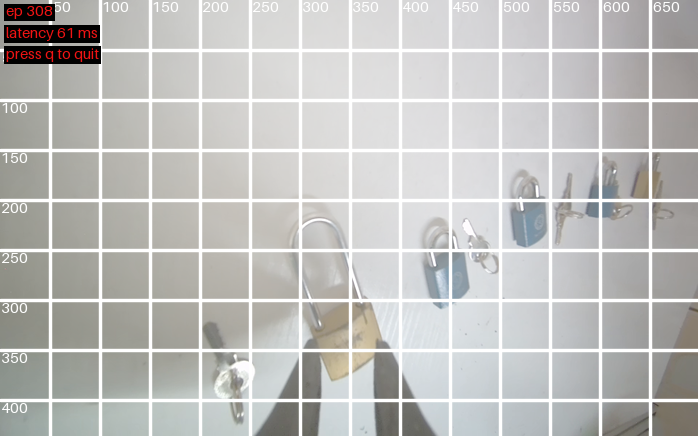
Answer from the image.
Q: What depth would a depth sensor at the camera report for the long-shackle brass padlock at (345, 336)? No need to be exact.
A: The long-shackle brass padlock at (345, 336) sits 4 in from the camera.
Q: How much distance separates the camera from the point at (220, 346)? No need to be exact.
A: From the viewpoint of this photo, the point at (220, 346) is 4 in away.
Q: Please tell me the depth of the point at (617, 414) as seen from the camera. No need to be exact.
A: The point at (617, 414) appears at a camera distance of 14 in.
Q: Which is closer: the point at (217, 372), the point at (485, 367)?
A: Checking the point at (217, 372) against the point at (485, 367), the one with less depth is the point at (217, 372).
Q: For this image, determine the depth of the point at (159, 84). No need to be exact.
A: The depth at the point at (159, 84) is 3 in.
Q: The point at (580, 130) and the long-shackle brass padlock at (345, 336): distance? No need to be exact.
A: The segment joining the point at (580, 130) and the long-shackle brass padlock at (345, 336) has a length of 8 in.
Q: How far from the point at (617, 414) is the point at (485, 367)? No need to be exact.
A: The 3D distance between the point at (485, 367) and the point at (617, 414) comes to 15 in.
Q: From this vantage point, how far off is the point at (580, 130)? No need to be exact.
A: The point at (580, 130) appears at a camera distance of 7 in.
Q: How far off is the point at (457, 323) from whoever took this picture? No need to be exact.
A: The depth at the point at (457, 323) is 6 in.
